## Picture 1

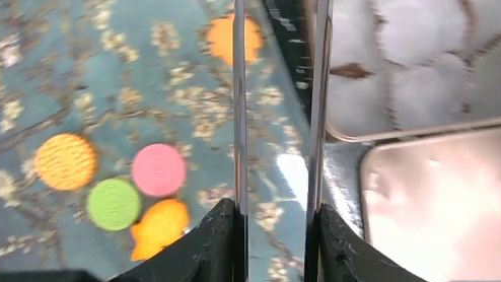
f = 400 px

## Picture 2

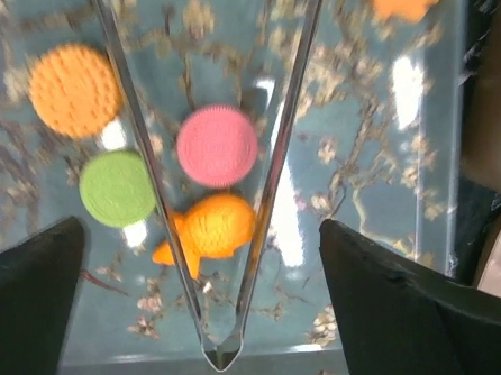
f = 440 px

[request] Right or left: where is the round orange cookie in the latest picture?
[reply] Left
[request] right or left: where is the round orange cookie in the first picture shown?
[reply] Left
